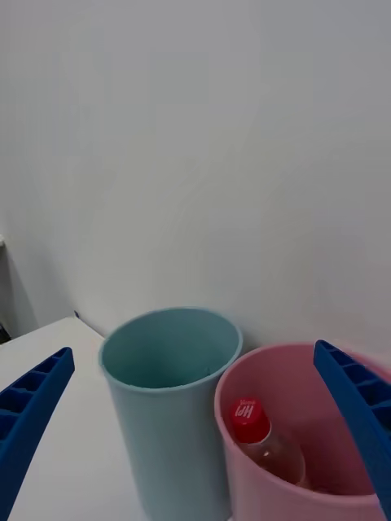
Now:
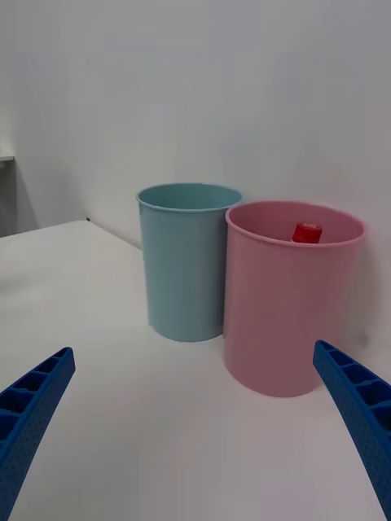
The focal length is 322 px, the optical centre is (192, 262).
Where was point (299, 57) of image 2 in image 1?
[291, 165]
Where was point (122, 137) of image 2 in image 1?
[99, 237]
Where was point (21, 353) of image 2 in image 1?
out of view
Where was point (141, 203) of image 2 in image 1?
[104, 369]
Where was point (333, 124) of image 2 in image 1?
[351, 250]
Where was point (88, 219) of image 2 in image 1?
[76, 314]
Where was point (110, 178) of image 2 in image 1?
[92, 277]
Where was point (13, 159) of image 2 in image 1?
[3, 244]
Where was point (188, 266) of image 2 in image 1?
[176, 450]
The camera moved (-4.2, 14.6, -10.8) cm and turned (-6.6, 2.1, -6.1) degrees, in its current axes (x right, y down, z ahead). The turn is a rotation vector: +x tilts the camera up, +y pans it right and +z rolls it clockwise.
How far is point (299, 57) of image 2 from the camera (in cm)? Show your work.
In image 1: (291, 165)
Lens distortion: too large to triangulate
Depth ≈ 40.7 cm
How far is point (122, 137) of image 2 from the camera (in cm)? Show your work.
In image 1: (99, 237)
Lens distortion: small
Corrected for the turn = (99, 237) rotated by (6.6, -2.1, 6.1) degrees = (90, 188)
Parallax in y = 188 − 137 = 51 px
Pixels from centre = 188 − 262 = -74 px
Depth = (focal length × move down − pixels from centre × move ahead) ÷ parallax = (322 × 14.6 − (-74) × (-10.8)) ÷ 51 = (4701.2 − 799.2) ÷ 51 = 3902 ÷ 51 = 76.5 cm
